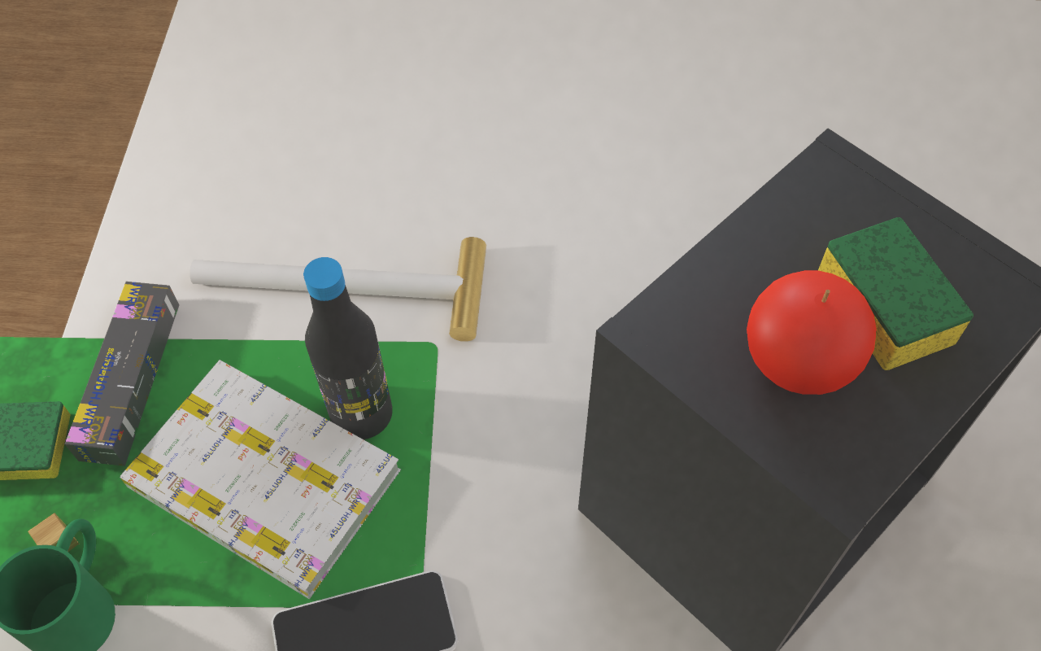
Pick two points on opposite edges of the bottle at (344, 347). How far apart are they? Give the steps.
Actual size ≈ 5.8 cm
Edge pixels: (310, 359), (376, 337)
Size in the image = √((376 - 310)² + (359 - 337)²) = 70 px
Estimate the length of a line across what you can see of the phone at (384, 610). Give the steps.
Actual size ≈ 14.5 cm
Edge pixels: (280, 610), (450, 610)
Size in the image = 450 - 280 = 170 px
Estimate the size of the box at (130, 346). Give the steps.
Actual size ≈ 18.4 cm
Edge pixels: (92, 462), (152, 284)
Size in the image = √((152 - 92)² + (462 - 284)²) = 188 px
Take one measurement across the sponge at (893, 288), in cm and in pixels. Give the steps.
Actual size ≈ 9.3 cm
Edge pixels: (857, 231), (934, 351)
Size in the image = √((934 - 857)² + (351 - 231)²) = 143 px
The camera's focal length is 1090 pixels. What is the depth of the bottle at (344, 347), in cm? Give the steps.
Depth = focal length × actual size / size in the image = 1090 × 5.8 / 70 = 90.3 cm
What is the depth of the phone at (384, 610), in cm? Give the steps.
Depth = focal length × actual size / size in the image = 1090 × 14.5 / 170 = 93.0 cm
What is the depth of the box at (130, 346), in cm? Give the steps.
Depth = focal length × actual size / size in the image = 1090 × 18.4 / 188 = 106.7 cm
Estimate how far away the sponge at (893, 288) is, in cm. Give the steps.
Depth = focal length × actual size / size in the image = 1090 × 9.3 / 143 = 70.9 cm
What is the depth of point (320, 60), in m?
1.290
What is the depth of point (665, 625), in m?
0.927
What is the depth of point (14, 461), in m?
0.984
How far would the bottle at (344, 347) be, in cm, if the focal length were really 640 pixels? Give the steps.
Depth = focal length × actual size / size in the image = 640 × 5.8 / 70 = 53.0 cm
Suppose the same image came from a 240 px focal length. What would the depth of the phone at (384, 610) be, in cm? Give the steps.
Depth = focal length × actual size / size in the image = 240 × 14.5 / 170 = 20.5 cm
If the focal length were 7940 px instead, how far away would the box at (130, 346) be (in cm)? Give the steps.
Depth = focal length × actual size / size in the image = 7940 × 18.4 / 188 = 777.1 cm
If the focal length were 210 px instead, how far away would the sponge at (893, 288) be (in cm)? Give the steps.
Depth = focal length × actual size / size in the image = 210 × 9.3 / 143 = 13.7 cm
